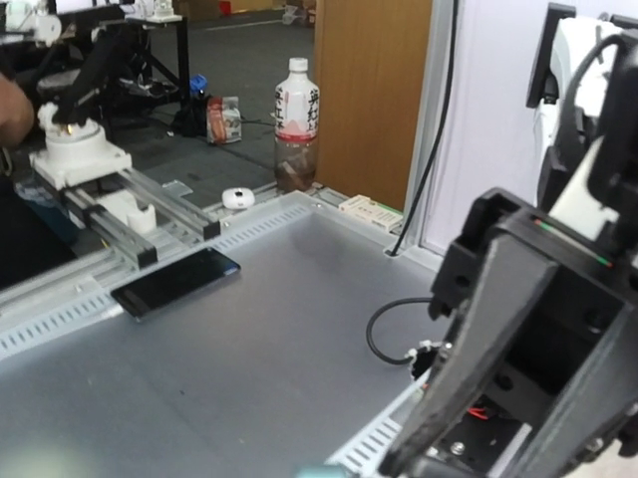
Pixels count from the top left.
What is the depth value of the spot at [306, 454]?
A: 44 centimeters
B: 22 centimeters
A
How far from the camera would you say the spot at [261, 57] is?
A: 266 centimeters
B: 504 centimeters
B
In three-dimensional space, how far apart are the spot at [389, 424] and the spot at [153, 98]?
A: 155 centimeters
B: 341 centimeters
B
Compare the depth of the spot at [411, 320] and the spot at [106, 167]; which is closer to the camera?
A: the spot at [106, 167]
B: the spot at [411, 320]
B
What's the depth of the spot at [541, 293] in this frame?
A: 14 centimeters
B: 7 centimeters
A
Checking: how far is the spot at [389, 424] from my camera right now?
A: 27 centimeters
B: 16 centimeters
C: 48 centimeters
C
Can you tell if the spot at [153, 98] is more than 180 centimeters away from the camera?
A: Yes
B: No
A
